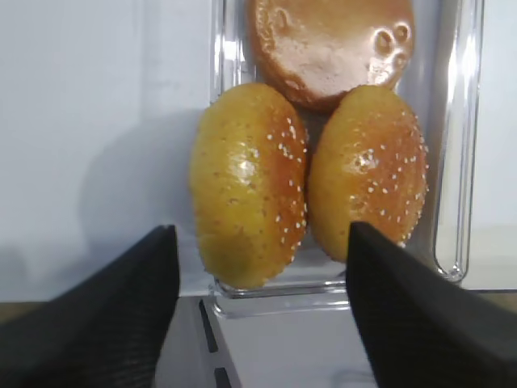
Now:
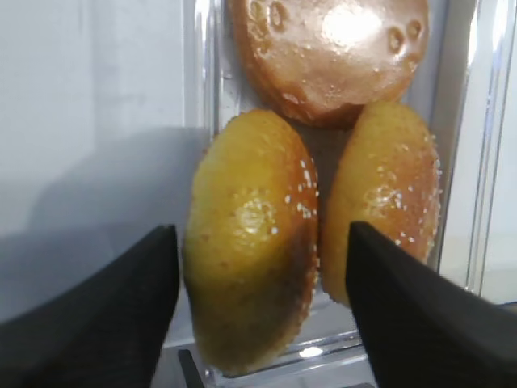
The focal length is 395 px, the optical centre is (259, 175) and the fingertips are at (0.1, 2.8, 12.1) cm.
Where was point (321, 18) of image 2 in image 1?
[319, 22]
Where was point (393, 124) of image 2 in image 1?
[371, 98]
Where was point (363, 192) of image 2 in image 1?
[340, 146]
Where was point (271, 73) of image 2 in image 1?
[276, 64]
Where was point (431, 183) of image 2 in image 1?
[409, 150]
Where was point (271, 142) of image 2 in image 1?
[262, 100]
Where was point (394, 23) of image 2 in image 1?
[383, 27]
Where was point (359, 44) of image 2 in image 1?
[352, 43]
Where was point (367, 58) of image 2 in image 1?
[360, 55]
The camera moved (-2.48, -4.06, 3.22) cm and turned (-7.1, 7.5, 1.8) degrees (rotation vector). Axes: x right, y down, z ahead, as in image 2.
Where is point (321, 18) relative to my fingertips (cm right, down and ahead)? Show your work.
Same point in image 1: (319, 22)
Lens distortion: small
Corrected for the turn = (319, 22) rotated by (7.1, -7.5, -1.8) degrees = (263, -37)
Disparity in x = 263 - 321 = -58 px
Pixels from centre = 263 - 259 = 4 px
Depth = (focal length × move right - pixels from centre × move ahead) / disparity = (395 × (-2.48) - 4 × 3.22) / (-58) = (-979.6 - 12.88) / (-58) = -992.48 / (-58) = 17.1 cm
Right of the camera = (x - centre x) × depth / focal length = (321 - 259) × 17.1 / 395 = 2.7 cm
Down from the camera = (y - centre y) × depth / focal length = (18 - 175) × 17.1 / 395 = -6.8 cm
From the fingertips = (right, down, depth) - fingertips = (2.7, -6.8, 17.1) - (0.1, 2.8, 12.1) = (2.6, -9.6, 5.0) cm
Between the fingers? no
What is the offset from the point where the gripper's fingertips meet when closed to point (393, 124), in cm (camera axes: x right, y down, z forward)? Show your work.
Same point in image 1: (371, 98)
Lens distortion: small
Corrected for the turn = (371, 98) rotated by (7.1, -7.5, -1.8) degrees = (316, 46)
Disparity in y = 46 - 124 = -78 px
Pixels from centre = 46 - 175 = -129 px
Depth = (focal length × move down - pixels from centre × move ahead) / disparity = (395 × (-4.06) - (-129) × 3.22) / (-78) = (-1603.7 - (-415.38)) / (-78) = -1188.32 / (-78) = 15.2 cm
Right of the camera = (x - centre x) × depth / focal length = (393 - 259) × 15.2 / 395 = 5.2 cm
Down from the camera = (y - centre y) × depth / focal length = (124 - 175) × 15.2 / 395 = -2.0 cm
From the fingertips = (right, down, depth) - fingertips = (5.2, -2.0, 15.2) - (0.1, 2.8, 12.1) = (5.1, -4.8, 3.1) cm
Between the fingers? no
